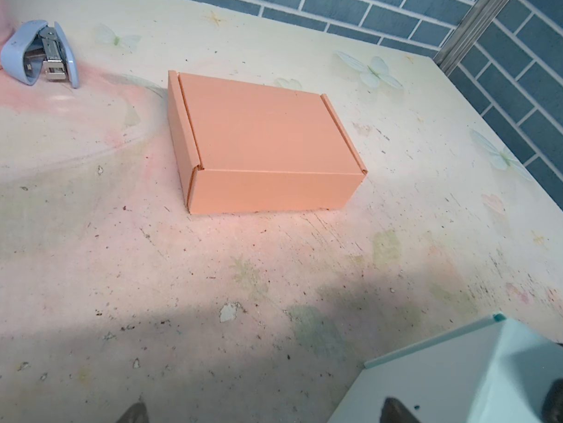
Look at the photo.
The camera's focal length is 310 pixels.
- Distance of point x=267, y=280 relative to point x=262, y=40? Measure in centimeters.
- Point x=267, y=280 lies at a distance from point x=262, y=40 of about 34.3 cm.
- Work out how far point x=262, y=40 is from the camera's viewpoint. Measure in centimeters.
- Relative to the camera, point x=262, y=40 sits at a depth of 44.4 cm.
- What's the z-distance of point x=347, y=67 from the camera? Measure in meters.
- In this image, the depth of point x=347, y=67 is roughly 0.501 m.
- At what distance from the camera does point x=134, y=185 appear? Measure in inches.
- Point x=134, y=185 lies at roughly 9.1 in from the camera.
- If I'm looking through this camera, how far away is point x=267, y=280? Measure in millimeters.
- In this image, the depth of point x=267, y=280 is roughly 229 mm.
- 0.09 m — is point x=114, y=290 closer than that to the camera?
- No
